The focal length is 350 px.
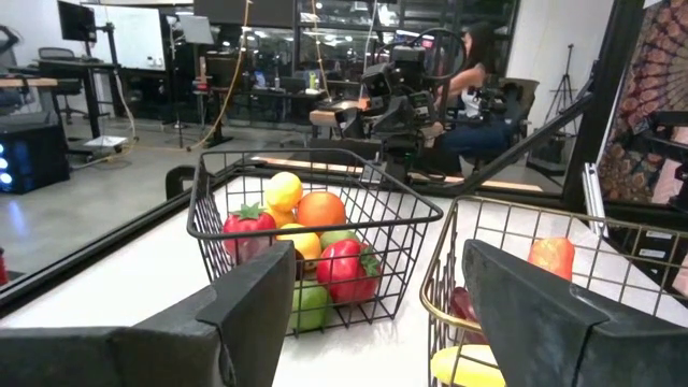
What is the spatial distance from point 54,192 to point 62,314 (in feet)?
10.933

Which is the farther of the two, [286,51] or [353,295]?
[286,51]

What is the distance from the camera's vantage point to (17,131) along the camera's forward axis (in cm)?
268.7

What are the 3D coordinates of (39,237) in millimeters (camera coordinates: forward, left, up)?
(2176, 1950, -255)

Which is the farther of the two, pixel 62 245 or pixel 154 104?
pixel 154 104

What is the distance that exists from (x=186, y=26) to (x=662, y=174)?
4.827m

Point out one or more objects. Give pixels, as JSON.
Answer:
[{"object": "seated person", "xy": [463, 91]}]

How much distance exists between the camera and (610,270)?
500mm

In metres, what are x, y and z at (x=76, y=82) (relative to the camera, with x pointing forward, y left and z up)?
(3.372, 2.653, 1.122)

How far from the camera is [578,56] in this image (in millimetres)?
4223

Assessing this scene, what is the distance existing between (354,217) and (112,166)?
3.926 meters

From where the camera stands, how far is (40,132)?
2857mm

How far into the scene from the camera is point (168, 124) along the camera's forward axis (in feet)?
15.631

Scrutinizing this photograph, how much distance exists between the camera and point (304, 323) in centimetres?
33.7

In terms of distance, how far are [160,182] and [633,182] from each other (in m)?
3.509

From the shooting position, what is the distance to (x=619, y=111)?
2.231 feet

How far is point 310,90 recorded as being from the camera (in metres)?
4.399

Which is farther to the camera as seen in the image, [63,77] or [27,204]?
[63,77]
